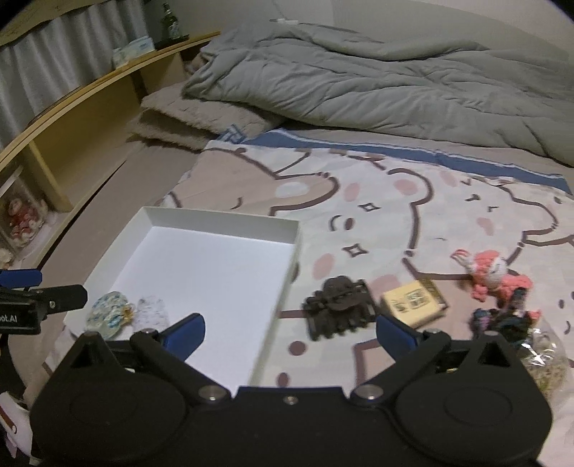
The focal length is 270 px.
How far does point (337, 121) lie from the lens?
0.67 metres

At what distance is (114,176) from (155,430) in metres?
0.87

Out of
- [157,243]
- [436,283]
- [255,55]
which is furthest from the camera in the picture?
[255,55]

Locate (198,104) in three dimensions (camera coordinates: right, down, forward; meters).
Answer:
(-0.273, -0.414, 0.650)

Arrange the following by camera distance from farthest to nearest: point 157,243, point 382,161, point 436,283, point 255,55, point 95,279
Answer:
point 255,55 → point 382,161 → point 157,243 → point 95,279 → point 436,283

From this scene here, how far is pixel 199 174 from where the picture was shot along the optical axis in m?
0.56

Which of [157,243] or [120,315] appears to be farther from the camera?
[157,243]

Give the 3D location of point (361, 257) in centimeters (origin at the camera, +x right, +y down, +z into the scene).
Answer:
(9.8, 1.2, 37.9)

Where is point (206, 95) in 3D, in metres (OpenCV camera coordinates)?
(-0.245, -0.433, 0.637)

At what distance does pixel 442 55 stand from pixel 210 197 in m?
0.97

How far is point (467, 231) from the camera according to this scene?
1.248 ft

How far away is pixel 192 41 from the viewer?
834 millimetres

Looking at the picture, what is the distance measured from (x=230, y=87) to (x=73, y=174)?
0.66 m

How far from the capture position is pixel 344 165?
1.697ft

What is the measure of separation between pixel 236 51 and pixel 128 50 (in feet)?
1.77

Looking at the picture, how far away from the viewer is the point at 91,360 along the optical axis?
2.61 inches

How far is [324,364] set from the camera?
0.28 m

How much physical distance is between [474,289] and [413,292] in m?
0.11

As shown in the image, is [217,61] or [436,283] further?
[217,61]

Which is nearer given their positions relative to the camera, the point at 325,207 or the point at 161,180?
the point at 325,207

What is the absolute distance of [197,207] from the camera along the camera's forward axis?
0.51m

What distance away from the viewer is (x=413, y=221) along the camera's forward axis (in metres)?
0.41

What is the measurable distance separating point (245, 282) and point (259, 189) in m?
0.23
